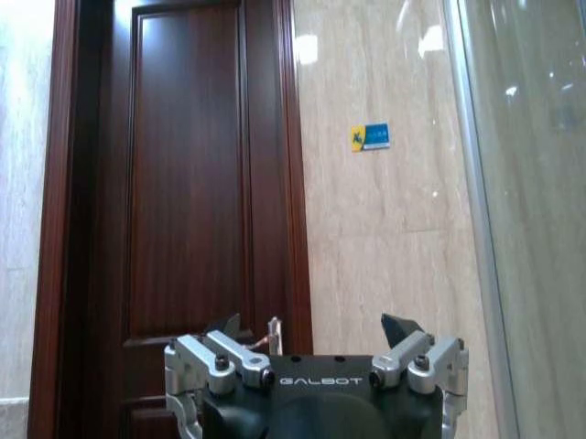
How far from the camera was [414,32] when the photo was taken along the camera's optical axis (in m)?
1.03

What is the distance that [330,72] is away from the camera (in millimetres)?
1021

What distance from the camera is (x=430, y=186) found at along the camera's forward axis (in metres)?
0.96

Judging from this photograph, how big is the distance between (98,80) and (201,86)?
40.3 cm

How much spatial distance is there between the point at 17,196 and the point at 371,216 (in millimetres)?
1214

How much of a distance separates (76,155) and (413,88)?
1167 millimetres

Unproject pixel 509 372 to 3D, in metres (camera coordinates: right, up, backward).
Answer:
(0.597, -0.310, -0.829)

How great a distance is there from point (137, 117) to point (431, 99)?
3.504ft

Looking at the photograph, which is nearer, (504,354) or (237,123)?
(504,354)

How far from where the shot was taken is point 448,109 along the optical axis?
3.250 ft

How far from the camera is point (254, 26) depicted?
1155mm

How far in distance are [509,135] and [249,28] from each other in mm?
934

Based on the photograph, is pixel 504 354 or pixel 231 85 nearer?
pixel 504 354

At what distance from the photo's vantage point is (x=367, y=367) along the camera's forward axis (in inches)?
6.12

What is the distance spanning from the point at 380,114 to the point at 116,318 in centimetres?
104.7

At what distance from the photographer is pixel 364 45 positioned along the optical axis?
1.03m

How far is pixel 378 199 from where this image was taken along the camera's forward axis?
0.96 meters

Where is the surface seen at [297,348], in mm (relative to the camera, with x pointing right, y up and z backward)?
(2, -271, -869)

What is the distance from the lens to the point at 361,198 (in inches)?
37.90

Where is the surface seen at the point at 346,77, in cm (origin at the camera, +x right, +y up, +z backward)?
(17.1, 38.1, -101.7)
